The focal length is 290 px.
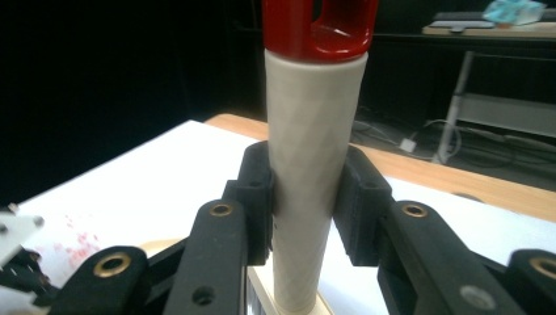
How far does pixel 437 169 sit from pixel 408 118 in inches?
53.96

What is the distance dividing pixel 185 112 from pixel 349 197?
1.401 m

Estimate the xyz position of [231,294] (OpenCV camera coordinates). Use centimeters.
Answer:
(-0.8, 2.4, 4.9)

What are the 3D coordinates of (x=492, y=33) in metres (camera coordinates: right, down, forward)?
(0.664, -0.384, 0.869)

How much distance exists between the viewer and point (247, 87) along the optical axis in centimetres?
156.7

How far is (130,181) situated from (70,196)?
0.289 ft

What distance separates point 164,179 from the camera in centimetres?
45.7

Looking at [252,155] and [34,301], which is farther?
[34,301]

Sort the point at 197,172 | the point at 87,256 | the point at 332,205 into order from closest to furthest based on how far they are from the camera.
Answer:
the point at 332,205, the point at 87,256, the point at 197,172

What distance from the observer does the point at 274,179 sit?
3.53 inches

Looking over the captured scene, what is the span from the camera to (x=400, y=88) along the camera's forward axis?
1.656 meters

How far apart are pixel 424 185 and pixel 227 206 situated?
419 millimetres

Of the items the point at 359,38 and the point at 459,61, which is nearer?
the point at 359,38

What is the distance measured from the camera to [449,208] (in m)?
0.355

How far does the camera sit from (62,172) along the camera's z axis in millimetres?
977

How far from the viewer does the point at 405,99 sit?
1655mm

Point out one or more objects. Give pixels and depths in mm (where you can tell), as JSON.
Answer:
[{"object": "red cap", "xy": [317, 25]}, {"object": "brush handle", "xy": [308, 190], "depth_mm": 86}]

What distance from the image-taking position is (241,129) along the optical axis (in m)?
0.617
